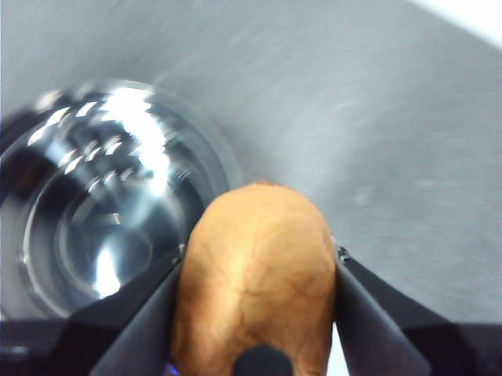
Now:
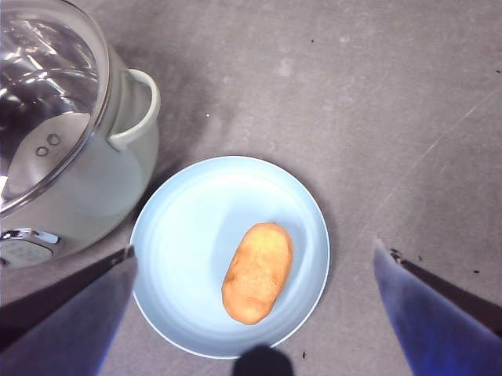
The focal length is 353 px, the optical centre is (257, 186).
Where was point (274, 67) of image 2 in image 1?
[358, 190]
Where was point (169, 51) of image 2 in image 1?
[261, 140]
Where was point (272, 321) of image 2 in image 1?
out of view
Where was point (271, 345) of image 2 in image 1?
out of view
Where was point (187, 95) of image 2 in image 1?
hidden
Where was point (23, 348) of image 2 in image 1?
on the gripper
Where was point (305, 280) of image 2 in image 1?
out of view
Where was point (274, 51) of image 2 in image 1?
[361, 172]
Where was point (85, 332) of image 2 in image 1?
on the gripper
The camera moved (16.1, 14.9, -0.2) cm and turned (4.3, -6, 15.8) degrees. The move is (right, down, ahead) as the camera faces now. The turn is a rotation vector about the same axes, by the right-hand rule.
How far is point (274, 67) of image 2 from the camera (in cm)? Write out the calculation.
Match in image 1: (358, 190)
Lens distortion: small
Corrected for the turn = (358, 190) rotated by (-4.3, 6, -15.8) degrees = (400, 183)
Shift in x = 400 − 274 = 126 px
Pixels from centre = 400 − 257 = 143 px
Depth = (focal length × move right − pixels from centre × move ahead) / shift = (353 × 16.1 − 143 × (-0.2)) / 126 = (5683.3 − (-28.6)) / 126 = 5711.9 / 126 = 45.3 cm
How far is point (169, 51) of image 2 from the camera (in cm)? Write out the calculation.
Match in image 1: (261, 140)
Lens distortion: small
Corrected for the turn = (261, 140) rotated by (-4.3, 6, -15.8) degrees = (288, 162)
Shift in x = 288 − 169 = 119 px
Pixels from centre = 288 − 257 = 31 px
Depth = (focal length × move right − pixels from centre × move ahead) / shift = (353 × 16.1 − 31 × (-0.2)) / 119 = (5683.3 − (-6.2)) / 119 = 5689.5 / 119 = 47.8 cm
